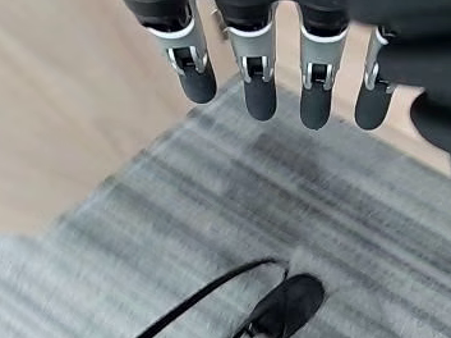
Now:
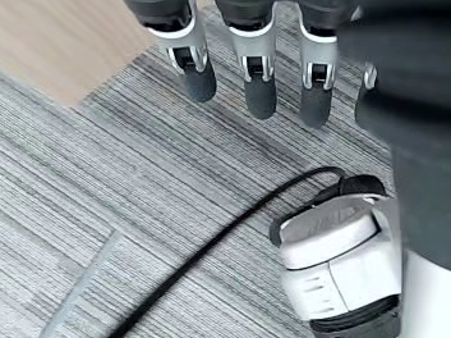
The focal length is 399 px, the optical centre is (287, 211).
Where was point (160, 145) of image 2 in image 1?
[127, 264]
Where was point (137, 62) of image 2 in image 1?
[105, 181]
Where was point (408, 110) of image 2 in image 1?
on the gripper
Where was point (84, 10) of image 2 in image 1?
[35, 157]
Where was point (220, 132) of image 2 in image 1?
[187, 249]
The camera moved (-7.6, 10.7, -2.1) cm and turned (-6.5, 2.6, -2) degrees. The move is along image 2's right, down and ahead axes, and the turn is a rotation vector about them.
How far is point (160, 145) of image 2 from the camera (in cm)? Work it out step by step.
In image 1: (127, 264)
Lens distortion: small
Corrected for the turn = (127, 264) rotated by (6.5, -2.6, 2) degrees = (106, 213)
Shift in y = 213 − 145 = 68 px
Pixels from centre = 213 − 211 = 2 px
Depth = (focal length × move down − pixels from centre × move ahead) ÷ shift = (399 × 10.7 − 2 × (-2.1)) ÷ 68 = (4269.3 − (-4.2)) ÷ 68 = 4273.5 ÷ 68 = 62.8 cm
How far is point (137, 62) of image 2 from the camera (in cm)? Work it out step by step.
In image 1: (105, 181)
Lens distortion: small
Corrected for the turn = (105, 181) rotated by (6.5, -2.6, 2) degrees = (81, 127)
Shift in y = 127 − 62 = 65 px
Pixels from centre = 127 − 211 = -84 px
Depth = (focal length × move down − pixels from centre × move ahead) ÷ shift = (399 × 10.7 − (-84) × (-2.1)) ÷ 65 = (4269.3 − 176.4) ÷ 65 = 4092.9 ÷ 65 = 63.0 cm
